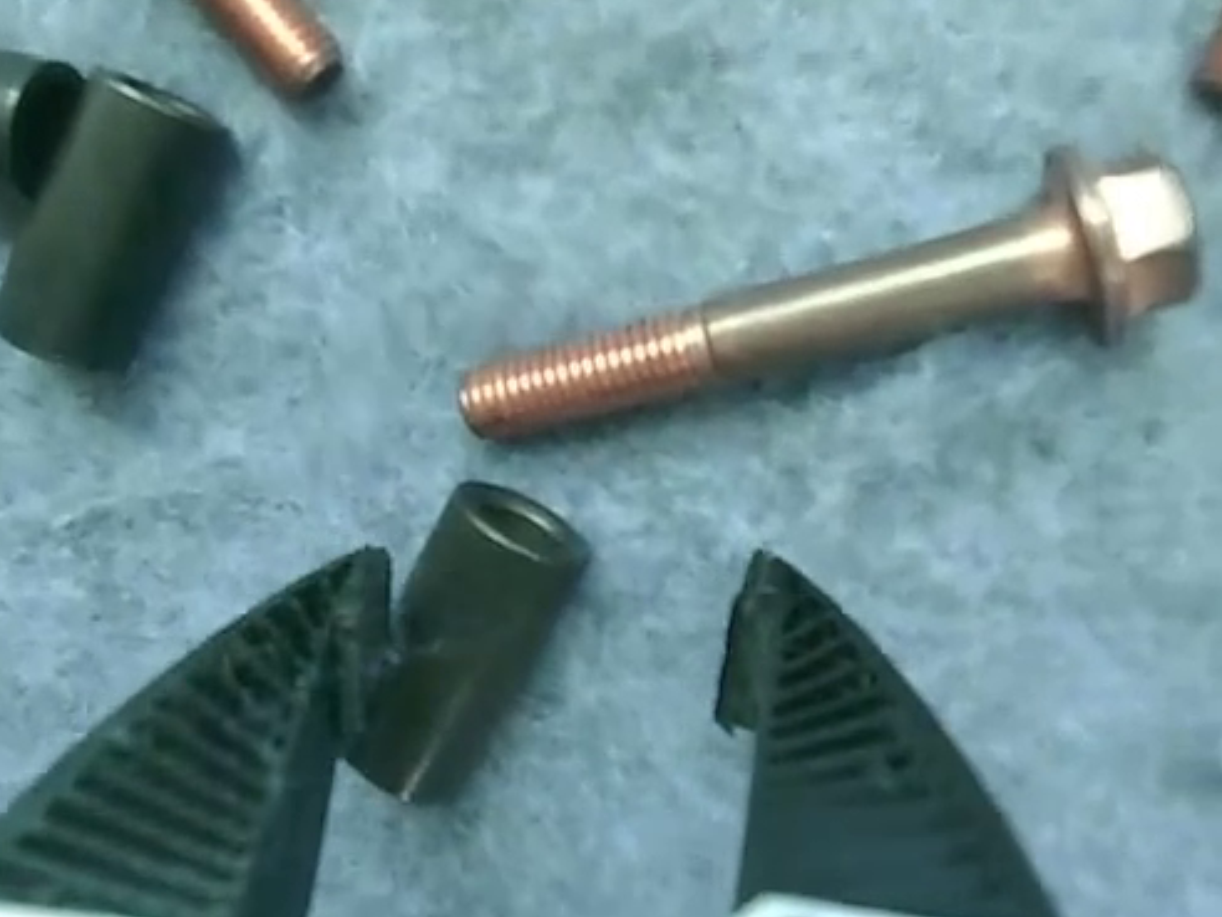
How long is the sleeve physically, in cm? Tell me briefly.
Tip to tip, the sleeve measures about 3.7 centimeters.
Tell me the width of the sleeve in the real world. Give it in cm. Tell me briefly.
A grasp on the sleeve requires a jaw opening of about 1.6 centimeters.
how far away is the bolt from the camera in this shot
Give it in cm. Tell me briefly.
The camera is separated from the bolt by 11.6 centimeters.
